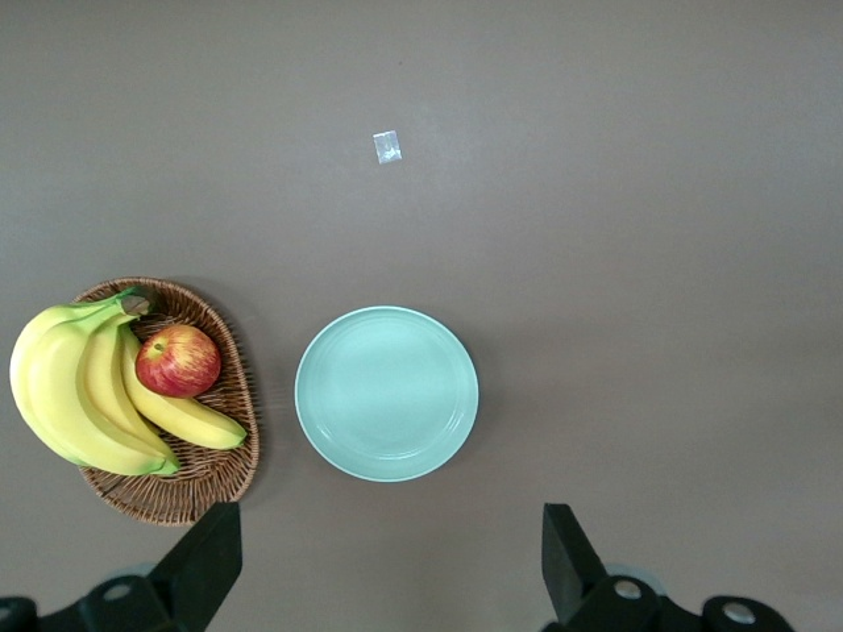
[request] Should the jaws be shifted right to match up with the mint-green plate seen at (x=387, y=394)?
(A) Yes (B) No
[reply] B
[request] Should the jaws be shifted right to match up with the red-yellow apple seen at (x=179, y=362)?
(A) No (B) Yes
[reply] A
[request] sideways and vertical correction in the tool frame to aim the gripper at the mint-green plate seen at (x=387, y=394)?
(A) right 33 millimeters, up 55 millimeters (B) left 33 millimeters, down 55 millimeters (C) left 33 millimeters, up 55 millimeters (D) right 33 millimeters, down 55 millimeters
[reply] B
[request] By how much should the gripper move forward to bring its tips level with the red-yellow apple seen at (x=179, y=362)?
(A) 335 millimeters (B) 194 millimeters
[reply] A
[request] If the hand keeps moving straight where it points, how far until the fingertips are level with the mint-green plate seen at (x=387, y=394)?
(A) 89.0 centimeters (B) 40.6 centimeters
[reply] B
